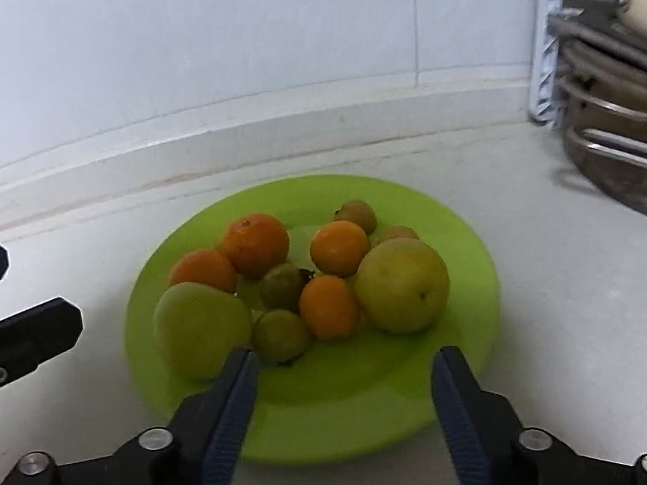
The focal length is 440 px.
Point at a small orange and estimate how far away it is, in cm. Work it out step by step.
Pixel: (328, 302)
Edge pixels: (312, 279), (346, 337)
Size in pixels = √((346 − 312)² + (337 − 279)²) = 67 px
Real size ≈ 3.4 cm
Depth = focal length × real size ÷ size in pixels = 440 × 3.4 ÷ 67 = 22.3 cm
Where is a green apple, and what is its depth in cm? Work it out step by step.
Pixel: (402, 277)
Edge pixels: (402, 237), (402, 333)
Size in pixels = 333 − 237 = 96 px
Real size ≈ 4.7 cm
Depth = focal length × real size ÷ size in pixels = 440 × 4.7 ÷ 96 = 21.5 cm
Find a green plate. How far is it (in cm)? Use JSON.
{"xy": [351, 398], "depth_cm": 19.5}
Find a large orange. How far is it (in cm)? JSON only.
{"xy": [257, 242], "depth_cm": 25.3}
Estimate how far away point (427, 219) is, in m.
0.282
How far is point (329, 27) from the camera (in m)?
0.343
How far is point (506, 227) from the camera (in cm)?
29.9
